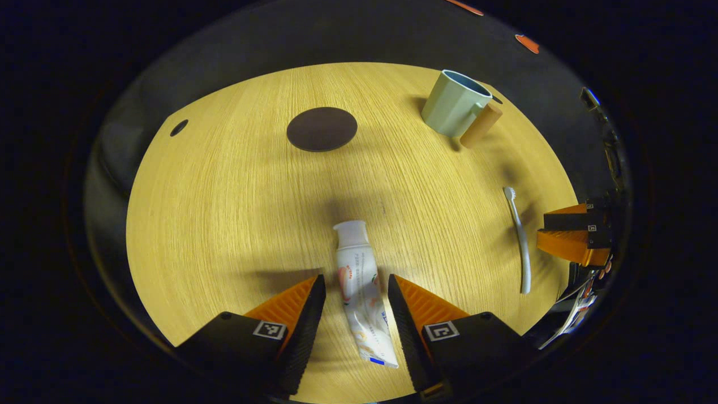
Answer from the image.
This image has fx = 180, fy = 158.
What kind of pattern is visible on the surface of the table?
Wood grain
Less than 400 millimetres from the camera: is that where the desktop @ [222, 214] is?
Yes.
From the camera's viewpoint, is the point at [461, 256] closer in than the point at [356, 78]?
Yes.
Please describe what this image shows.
A wide-angle view shows a robot's gripper with orange and black fingers around a white tube on a wooden table, with a mug and a toothbrush-like object nearby.
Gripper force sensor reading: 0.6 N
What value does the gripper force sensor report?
0.6 N
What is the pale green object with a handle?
A mug
